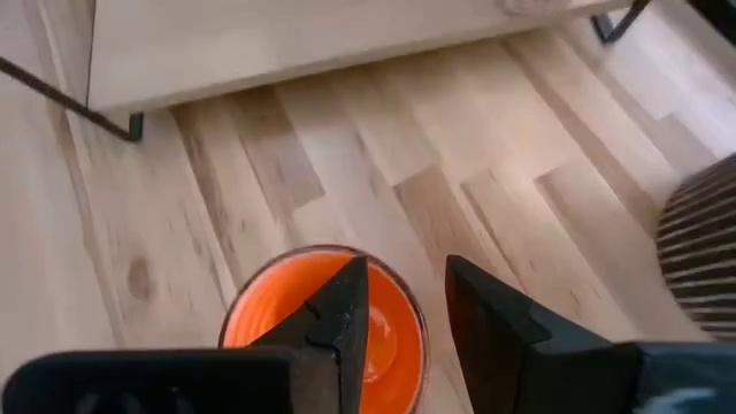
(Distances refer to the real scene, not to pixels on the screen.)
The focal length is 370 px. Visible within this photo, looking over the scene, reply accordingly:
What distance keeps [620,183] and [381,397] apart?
0.721 ft

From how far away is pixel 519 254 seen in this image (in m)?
0.251

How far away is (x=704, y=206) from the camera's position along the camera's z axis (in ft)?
0.692

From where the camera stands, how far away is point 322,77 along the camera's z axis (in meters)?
0.310

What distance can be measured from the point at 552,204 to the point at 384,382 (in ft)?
0.573

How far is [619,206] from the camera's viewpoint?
253mm

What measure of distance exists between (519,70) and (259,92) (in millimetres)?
212

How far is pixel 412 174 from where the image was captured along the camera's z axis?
0.907 ft

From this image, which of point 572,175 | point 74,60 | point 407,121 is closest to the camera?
point 572,175

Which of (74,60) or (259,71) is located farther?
(74,60)

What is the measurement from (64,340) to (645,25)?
19.72 inches

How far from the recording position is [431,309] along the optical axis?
0.811 ft

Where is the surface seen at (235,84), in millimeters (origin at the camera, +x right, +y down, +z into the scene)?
(-101, -89, 268)

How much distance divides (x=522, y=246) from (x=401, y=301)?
0.134 meters

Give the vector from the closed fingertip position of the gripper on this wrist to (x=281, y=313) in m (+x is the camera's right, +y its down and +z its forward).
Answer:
(-0.056, 0.032, 0.068)

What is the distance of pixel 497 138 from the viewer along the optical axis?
10.91 inches

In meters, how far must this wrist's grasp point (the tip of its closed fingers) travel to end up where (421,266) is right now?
0.150

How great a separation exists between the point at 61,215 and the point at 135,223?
6.8cm

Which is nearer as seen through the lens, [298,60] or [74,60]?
[298,60]

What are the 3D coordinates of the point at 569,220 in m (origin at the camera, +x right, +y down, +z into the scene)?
(0.133, 0.008, 0.254)

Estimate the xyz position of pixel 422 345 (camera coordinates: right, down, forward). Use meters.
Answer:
(0.018, 0.053, 0.144)

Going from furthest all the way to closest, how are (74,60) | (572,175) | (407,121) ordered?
(74,60), (407,121), (572,175)

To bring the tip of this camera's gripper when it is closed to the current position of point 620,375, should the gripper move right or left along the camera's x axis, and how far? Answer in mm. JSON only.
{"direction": "right", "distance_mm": 16}

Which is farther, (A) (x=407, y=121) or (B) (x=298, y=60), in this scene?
(A) (x=407, y=121)

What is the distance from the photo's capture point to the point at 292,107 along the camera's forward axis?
305 millimetres

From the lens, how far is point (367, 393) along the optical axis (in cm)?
15.6

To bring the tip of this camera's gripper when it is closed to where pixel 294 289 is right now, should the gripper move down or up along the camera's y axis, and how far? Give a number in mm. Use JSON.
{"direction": "down", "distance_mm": 20}
